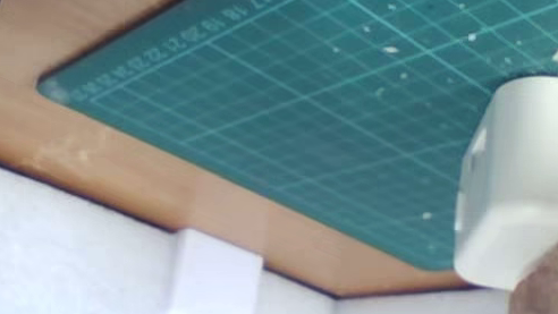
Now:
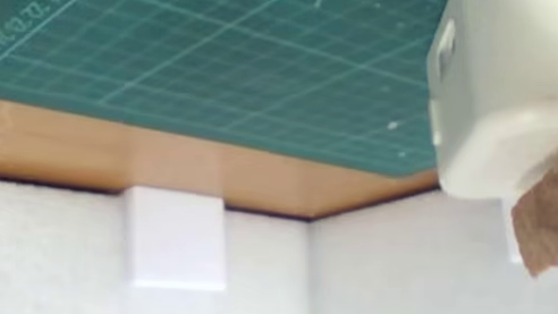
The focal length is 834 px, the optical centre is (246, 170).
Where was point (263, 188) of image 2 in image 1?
[301, 256]
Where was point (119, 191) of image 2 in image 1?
[175, 229]
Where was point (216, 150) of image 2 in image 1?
[268, 207]
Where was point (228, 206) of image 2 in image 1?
[267, 266]
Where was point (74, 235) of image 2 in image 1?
[129, 258]
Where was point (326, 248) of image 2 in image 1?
out of view
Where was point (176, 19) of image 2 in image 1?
[263, 83]
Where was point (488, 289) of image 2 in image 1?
out of view
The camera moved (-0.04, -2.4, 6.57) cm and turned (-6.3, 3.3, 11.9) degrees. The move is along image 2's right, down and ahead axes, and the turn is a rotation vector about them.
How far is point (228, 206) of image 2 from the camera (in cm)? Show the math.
Match in image 1: (267, 266)
Lens distortion: small
Without the rotation = (267, 266) rotated by (6.3, -3.3, -11.9) degrees = (229, 173)
Parallax in y = 173 - 206 = -33 px
Pixels from centre = 173 - 170 = 3 px
Depth = (focal length · move down - pixels from centre · move ahead) / parallax = (834 · (-2.4) - 3 · 6.57) / (-33) = (-2001.6 - 19.71) / (-33) = -2021.31 / (-33) = 61.3 cm
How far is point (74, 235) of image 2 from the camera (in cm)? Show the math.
Match in image 1: (129, 258)
Lens distortion: small
Without the rotation = (129, 258) rotated by (6.3, -3.3, -11.9) degrees = (92, 194)
Parallax in y = 194 - 235 = -41 px
Pixels from centre = 194 - 170 = 24 px
Depth = (focal length · move down - pixels from centre · move ahead) / parallax = (834 · (-2.4) - 24 · 6.57) / (-41) = (-2001.6 - 157.68) / (-41) = -2159.28 / (-41) = 52.7 cm
